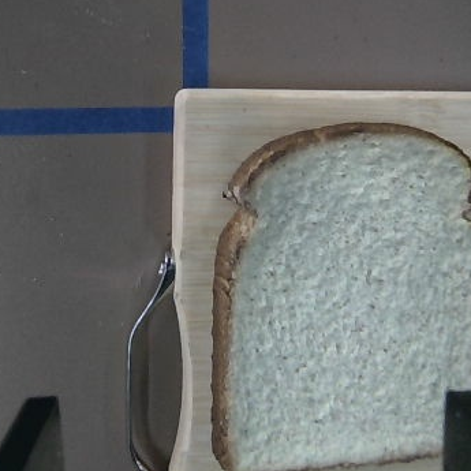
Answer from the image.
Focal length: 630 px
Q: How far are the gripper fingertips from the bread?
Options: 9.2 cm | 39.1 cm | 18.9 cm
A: 9.2 cm
